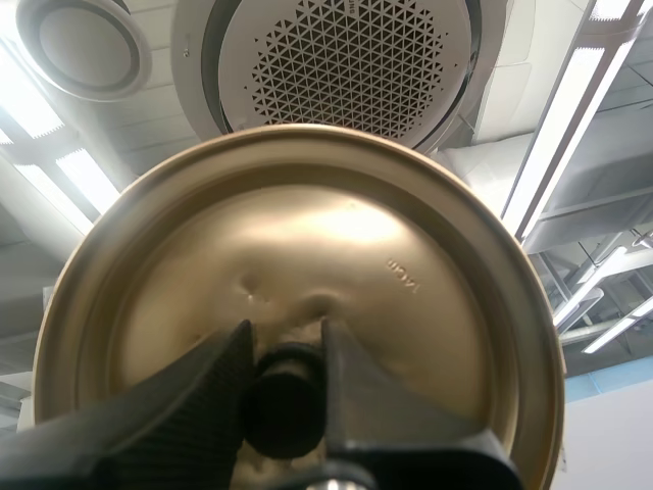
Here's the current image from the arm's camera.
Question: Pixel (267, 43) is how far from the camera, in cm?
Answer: 83.4 centimeters

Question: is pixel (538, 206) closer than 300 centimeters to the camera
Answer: Yes

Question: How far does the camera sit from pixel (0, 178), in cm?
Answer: 134.0 centimeters

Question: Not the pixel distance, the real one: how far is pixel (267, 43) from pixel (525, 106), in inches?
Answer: 50.6 inches

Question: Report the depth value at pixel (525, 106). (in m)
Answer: 1.676 meters

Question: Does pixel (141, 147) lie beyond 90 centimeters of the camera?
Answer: Yes

